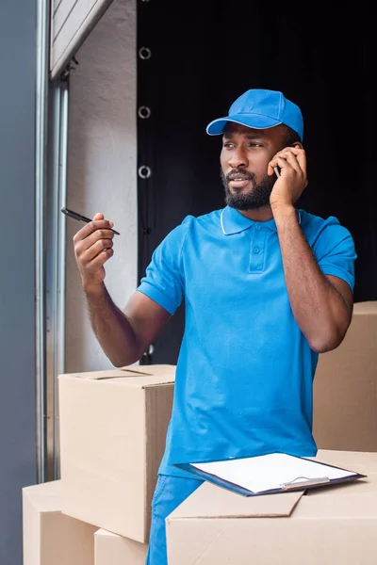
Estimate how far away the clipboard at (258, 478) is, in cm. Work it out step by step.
Edges: (174, 466), (365, 476)
Physical size ≈ 25.3 cm
Size in pixels = √((365 - 174)² + (476 - 466)²) = 191 px
Focal length ≈ 750 px
Depth = focal length · physical size / size in pixels = 750 · 25.3 / 191 = 99.3 cm
